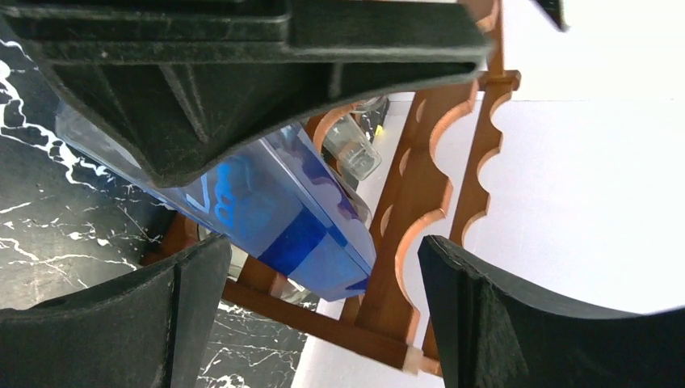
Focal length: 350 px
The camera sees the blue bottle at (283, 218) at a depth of 220 millimetres.
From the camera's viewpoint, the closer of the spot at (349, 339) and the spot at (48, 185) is the spot at (349, 339).
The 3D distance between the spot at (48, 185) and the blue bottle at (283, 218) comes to 191 millimetres.
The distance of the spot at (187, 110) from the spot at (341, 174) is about 494 millimetres.
